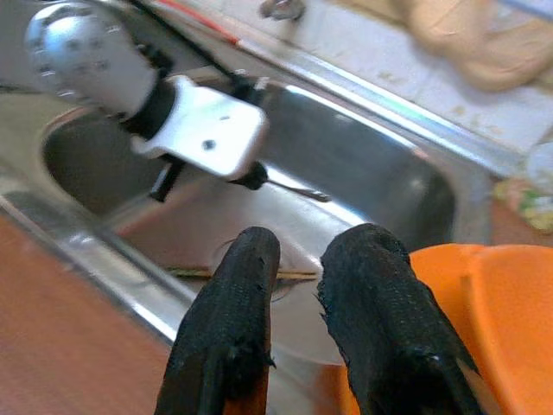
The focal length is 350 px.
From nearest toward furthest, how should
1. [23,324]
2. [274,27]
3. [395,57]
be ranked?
[23,324] → [395,57] → [274,27]

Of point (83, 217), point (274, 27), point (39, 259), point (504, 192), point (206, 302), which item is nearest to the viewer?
point (206, 302)

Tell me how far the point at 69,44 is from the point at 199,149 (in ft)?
0.284

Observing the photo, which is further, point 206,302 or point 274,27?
point 274,27

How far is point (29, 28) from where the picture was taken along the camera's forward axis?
0.181 m

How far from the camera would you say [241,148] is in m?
0.206

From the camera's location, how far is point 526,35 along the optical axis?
1.363 ft

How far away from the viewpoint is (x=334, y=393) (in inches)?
6.62

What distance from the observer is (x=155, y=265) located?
19.9 centimetres

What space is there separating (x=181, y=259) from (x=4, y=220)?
0.232m

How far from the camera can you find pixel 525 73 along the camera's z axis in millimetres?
434

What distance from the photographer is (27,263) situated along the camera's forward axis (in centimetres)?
17.5

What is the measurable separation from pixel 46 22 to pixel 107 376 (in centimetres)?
17.7

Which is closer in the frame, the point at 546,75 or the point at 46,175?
the point at 46,175

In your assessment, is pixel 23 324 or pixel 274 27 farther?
pixel 274 27

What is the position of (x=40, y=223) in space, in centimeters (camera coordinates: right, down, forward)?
(-13.1, 1.0, 19.2)

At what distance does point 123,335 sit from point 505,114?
1.727 feet

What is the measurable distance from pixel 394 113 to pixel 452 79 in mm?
89

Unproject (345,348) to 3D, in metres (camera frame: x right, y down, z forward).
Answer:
(0.016, 0.032, 0.078)

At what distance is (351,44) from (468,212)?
321mm

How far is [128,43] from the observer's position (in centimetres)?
20.9

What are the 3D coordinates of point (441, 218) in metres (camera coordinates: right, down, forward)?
(0.184, 0.015, 0.385)

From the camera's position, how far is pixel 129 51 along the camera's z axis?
0.209 m
